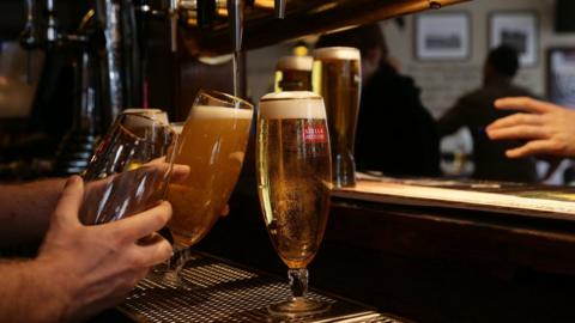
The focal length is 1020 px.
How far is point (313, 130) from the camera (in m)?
1.004
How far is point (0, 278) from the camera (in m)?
0.953
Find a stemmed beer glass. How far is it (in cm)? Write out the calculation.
Pixel: (295, 186)
Edges: (290, 92), (300, 315)
Size in pixels = √((300 - 290)² + (315 - 92)²) = 223 px
Real size ≈ 22.0 cm
Depth = focal length · real size / size in pixels = 1020 · 22.0 / 223 = 100.6 cm
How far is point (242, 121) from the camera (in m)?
1.125
